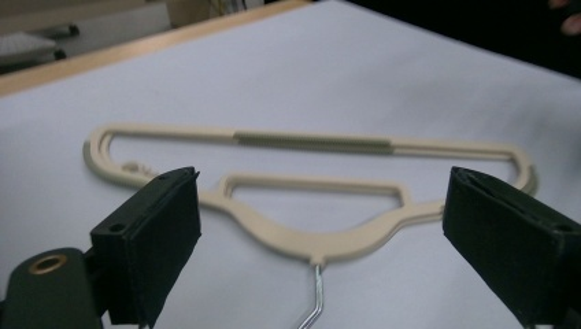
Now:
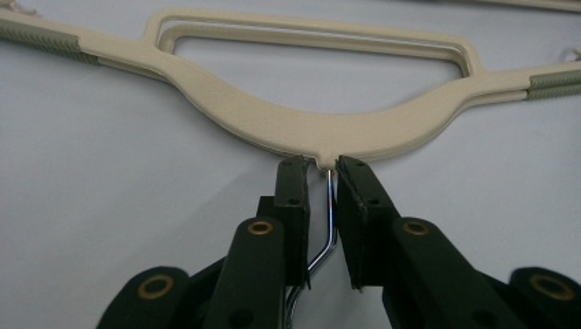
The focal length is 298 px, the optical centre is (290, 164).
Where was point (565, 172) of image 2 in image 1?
[464, 267]
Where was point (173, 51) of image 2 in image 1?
[230, 194]
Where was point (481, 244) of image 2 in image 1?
[407, 312]
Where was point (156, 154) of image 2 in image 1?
[222, 256]
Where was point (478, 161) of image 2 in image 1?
[409, 260]
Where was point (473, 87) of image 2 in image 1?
[404, 213]
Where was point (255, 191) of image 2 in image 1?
[275, 278]
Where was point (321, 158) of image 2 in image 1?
[312, 258]
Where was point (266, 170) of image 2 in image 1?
[282, 265]
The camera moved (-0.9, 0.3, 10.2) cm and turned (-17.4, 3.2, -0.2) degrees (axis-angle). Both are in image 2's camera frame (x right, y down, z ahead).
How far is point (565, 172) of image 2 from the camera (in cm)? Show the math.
Match in image 1: (464, 267)
Lens distortion: small
Without the rotation = (464, 267) rotated by (17.4, -3.2, 0.2) degrees = (434, 172)
Shift in x = 434 - 565 = -131 px
Pixels from centre = 434 - 290 = 144 px
Depth = (focal length × move right - pixels from centre × move ahead) / shift = (298 × (-0.9) - 144 × 10.2) / (-131) = (-268.2 - 1468.8) / (-131) = -1737 / (-131) = 13.3 cm
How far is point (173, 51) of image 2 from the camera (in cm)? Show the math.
Match in image 1: (230, 194)
Lens distortion: small
Without the rotation = (230, 194) rotated by (17.4, -3.2, 0.2) degrees = (211, 102)
Shift in y = 102 - 51 = 51 px
Pixels from centre = 102 - 164 = -62 px
Depth = (focal length × move down - pixels from centre × move ahead) / shift = (298 × 0.3 - (-62) × 10.2) / 51 = (89.4 - (-632.4)) / 51 = 721.8 / 51 = 14.2 cm
